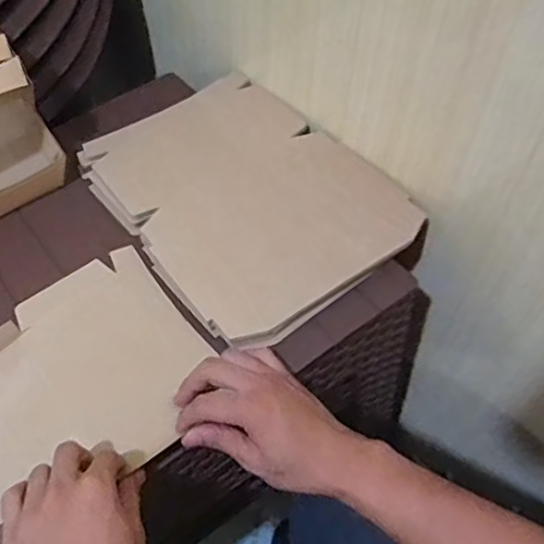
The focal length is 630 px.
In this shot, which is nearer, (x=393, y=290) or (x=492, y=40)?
(x=492, y=40)

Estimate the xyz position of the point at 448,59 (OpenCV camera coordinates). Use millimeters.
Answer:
(148, -182, 552)

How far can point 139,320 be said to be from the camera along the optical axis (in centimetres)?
60.5

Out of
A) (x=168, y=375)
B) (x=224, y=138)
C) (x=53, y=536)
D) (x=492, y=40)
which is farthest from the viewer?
(x=224, y=138)

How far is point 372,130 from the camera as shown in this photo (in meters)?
0.67

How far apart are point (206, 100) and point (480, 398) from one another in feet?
1.57

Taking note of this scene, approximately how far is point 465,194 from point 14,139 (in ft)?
1.65

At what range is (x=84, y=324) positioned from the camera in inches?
23.72

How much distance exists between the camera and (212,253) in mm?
633

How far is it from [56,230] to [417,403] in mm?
524

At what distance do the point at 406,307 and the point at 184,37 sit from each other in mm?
478

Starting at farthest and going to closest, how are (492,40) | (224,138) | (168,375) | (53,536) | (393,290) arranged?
(224,138), (393,290), (168,375), (492,40), (53,536)

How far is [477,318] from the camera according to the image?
2.319 ft

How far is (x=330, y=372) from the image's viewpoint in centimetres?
62.6

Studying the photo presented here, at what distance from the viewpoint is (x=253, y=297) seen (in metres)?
0.61

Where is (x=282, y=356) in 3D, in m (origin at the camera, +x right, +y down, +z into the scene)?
(0.007, 0.076, 0.585)

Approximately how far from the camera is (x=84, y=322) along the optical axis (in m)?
0.60

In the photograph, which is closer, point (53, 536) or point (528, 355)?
point (53, 536)

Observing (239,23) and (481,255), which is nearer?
(481,255)

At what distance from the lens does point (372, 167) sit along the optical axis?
69.7 centimetres

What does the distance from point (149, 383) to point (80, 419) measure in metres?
0.07

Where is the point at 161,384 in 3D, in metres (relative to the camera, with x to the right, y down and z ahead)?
(-0.102, 0.102, 0.573)

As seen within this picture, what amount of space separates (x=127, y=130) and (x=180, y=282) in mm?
230
